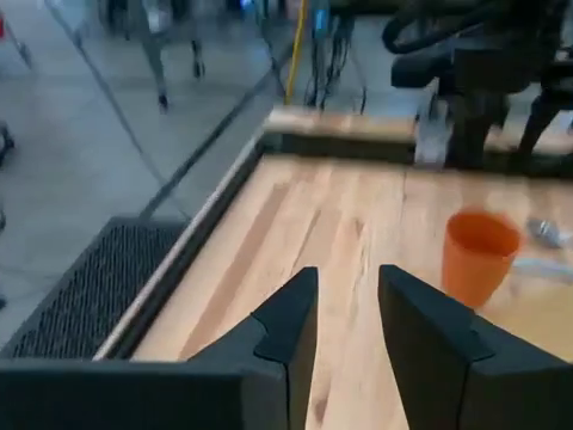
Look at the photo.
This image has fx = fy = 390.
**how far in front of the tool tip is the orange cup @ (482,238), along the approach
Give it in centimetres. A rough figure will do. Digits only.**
31

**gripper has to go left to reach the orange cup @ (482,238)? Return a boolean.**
False

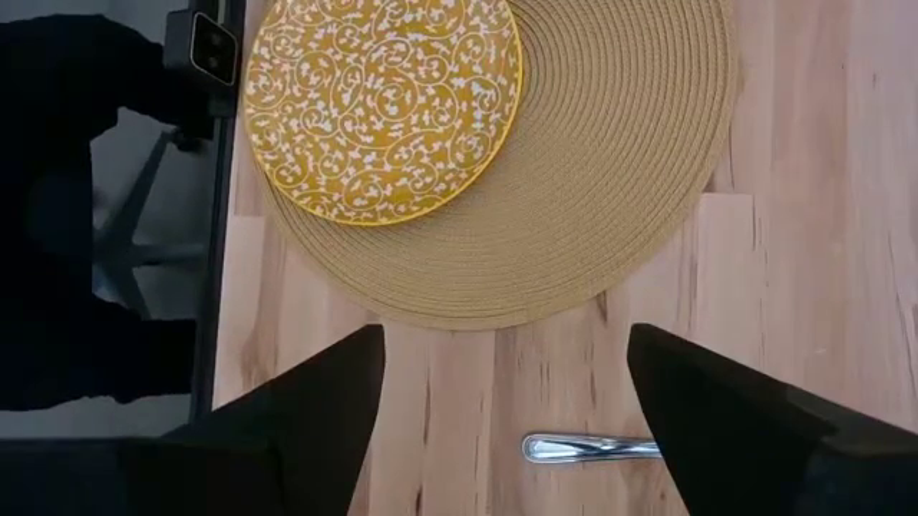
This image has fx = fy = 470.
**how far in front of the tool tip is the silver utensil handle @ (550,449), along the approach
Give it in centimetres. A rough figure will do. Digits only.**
16

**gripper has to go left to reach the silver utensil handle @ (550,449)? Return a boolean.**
False

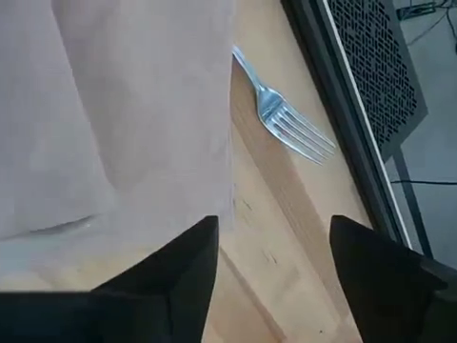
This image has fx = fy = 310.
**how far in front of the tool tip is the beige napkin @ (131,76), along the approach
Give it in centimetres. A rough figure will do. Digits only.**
10

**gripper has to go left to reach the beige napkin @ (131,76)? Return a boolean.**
True

